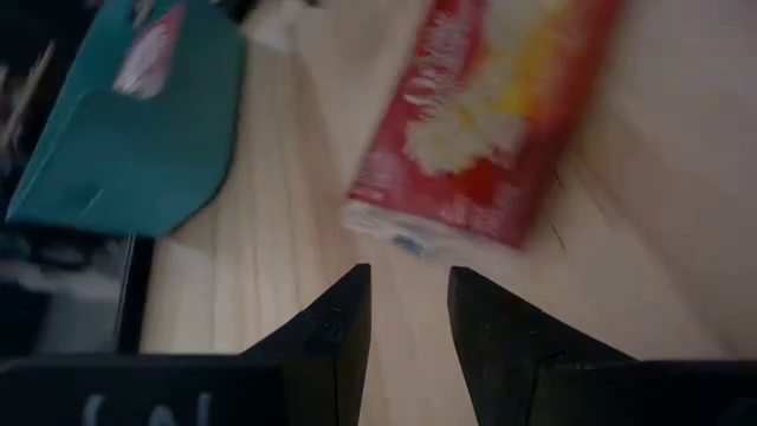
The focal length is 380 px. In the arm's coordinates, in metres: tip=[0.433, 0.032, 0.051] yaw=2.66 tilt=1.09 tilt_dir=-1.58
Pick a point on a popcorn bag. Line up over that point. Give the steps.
Popcorn bag: at (451, 187)
Where the gripper would land: (500, 323)
Gap right in the picture: about -0.002 m
Gap up in the picture: about 0.051 m
Picture right, in the arm's axes = (cos(yaw), sin(yaw)) = (cos(2.66), sin(2.66)) = (-0.886, 0.463)
Picture up, in the arm's axes = (-sin(yaw), cos(yaw)) = (-0.463, -0.886)
Move = gap right * picture right + gap up * picture up = -0.002 * (-0.886, 0.463) + 0.051 * (-0.463, -0.886) = (-0.022, -0.046) m
Target = tip + move = (0.433, 0.032) + (-0.022, -0.046) = (0.411, -0.014) m
Length of the move = sqrt((-0.022)^2 + (-0.046)^2) = 0.051 m
Lined up to begin with (within 0.02 m)? 0.051 >= 0.02, so no
